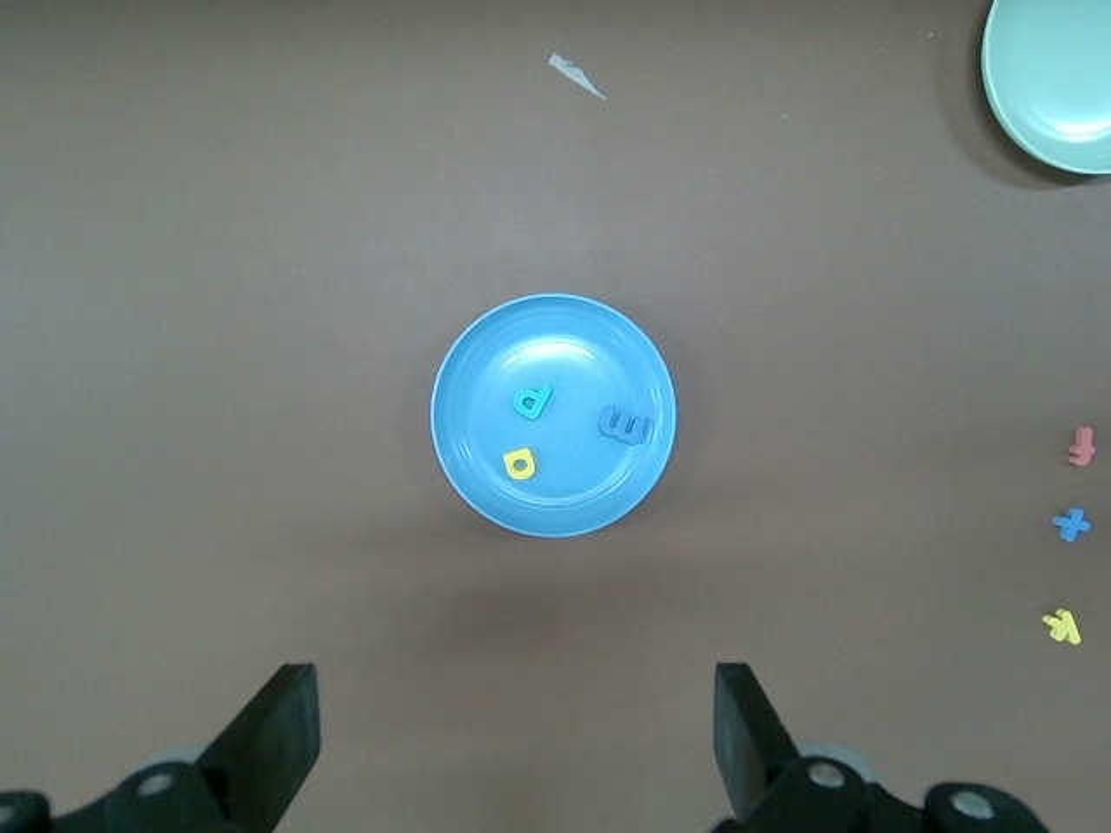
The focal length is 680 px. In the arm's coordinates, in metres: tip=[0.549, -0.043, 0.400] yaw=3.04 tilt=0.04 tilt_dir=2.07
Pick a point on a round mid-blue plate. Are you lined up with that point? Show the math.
Round mid-blue plate: at (552, 394)
Where the gripper would land: (536, 439)
Offset right in the image ≈ 0.014 m
Offset up in the image ≈ 0.037 m
Image right, in the arm's axes = (cos(yaw), sin(yaw)) = (cos(3.04), sin(3.04)) = (-0.995, 0.101)
Image up, in the arm's axes = (-sin(yaw), cos(yaw)) = (-0.101, -0.995)
Move = offset right × image right + offset up × image up = 0.014 × (-0.995, 0.101) + 0.037 × (-0.101, -0.995) = (-0.018, -0.035) m
Target = tip + move = (0.549, -0.043) + (-0.018, -0.035) = (0.531, -0.078) m
Distance to move = √((-0.018)² + (-0.035)²) = 0.039 m
Lined up (within 0.02 m)? 0.039 ≥ 0.02, so no
